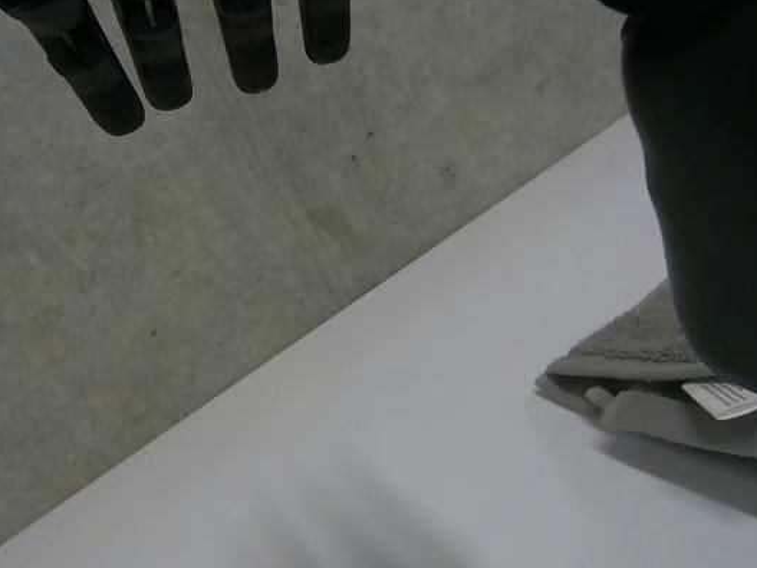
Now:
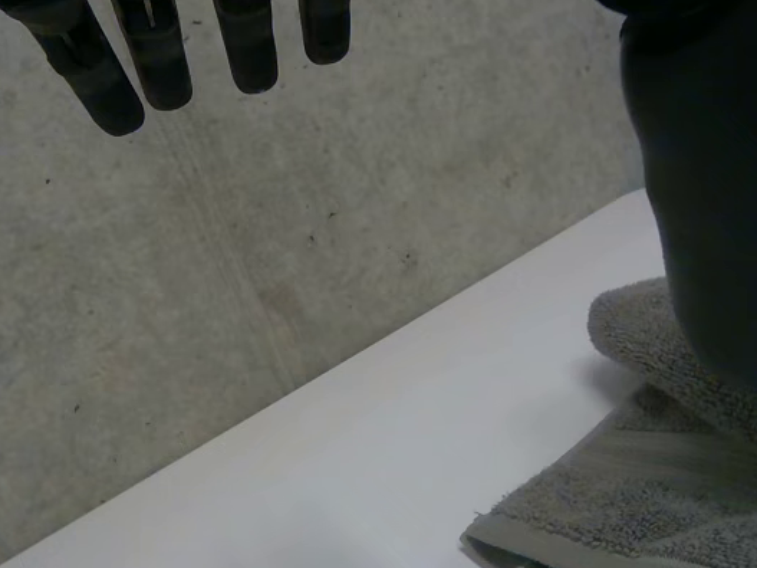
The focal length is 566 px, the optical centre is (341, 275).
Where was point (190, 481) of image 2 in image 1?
[266, 387]
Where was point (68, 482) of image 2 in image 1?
[154, 399]
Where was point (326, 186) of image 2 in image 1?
[363, 105]
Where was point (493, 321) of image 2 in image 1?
[538, 221]
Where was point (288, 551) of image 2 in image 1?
[375, 424]
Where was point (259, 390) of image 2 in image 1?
[317, 306]
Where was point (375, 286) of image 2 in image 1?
[418, 201]
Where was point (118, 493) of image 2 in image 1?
[199, 407]
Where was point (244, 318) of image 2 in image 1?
[297, 239]
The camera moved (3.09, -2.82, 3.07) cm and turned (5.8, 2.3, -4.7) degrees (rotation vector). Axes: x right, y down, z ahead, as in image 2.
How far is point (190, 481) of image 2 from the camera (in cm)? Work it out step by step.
In image 1: (266, 387)
Lens distortion: small
With the camera's turn undone = (266, 387) rotated by (-5.8, -2.3, 4.7) degrees = (229, 441)
Disparity in y = 441 - 481 = -40 px
Pixels from centre = 441 - 275 = 166 px
Depth = (focal length · move down - pixels from centre · move ahead) / disparity = (566 · (-2.82) - 166 · 3.07) / (-40) = (-1596.12 - 509.62) / (-40) = -2105.74 / (-40) = 52.6 cm
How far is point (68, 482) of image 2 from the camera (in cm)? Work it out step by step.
In image 1: (154, 399)
Lens distortion: small
With the camera's turn undone = (154, 399) rotated by (-5.8, -2.3, 4.7) degrees = (111, 445)
Disparity in x = 111 - 68 = 43 px
Pixels from centre = 111 - 341 = -230 px
Depth = (focal length · move right - pixels from centre · move ahead) / disparity = (566 · 3.09 - (-230) · 3.07) / 43 = (1748.94 - (-706.1)) / 43 = 2455.04 / 43 = 57.1 cm
